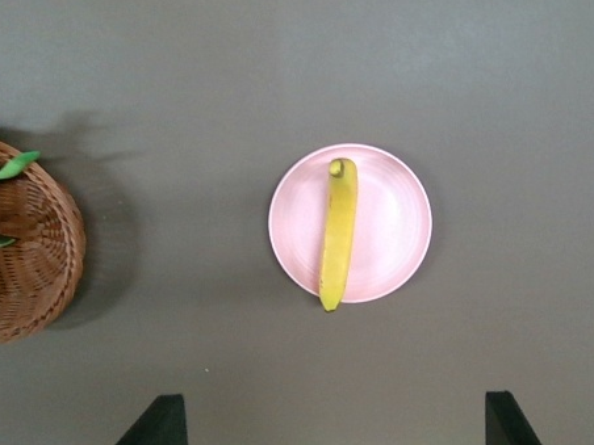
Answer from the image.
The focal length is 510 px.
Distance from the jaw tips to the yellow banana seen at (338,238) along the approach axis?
About 446 mm
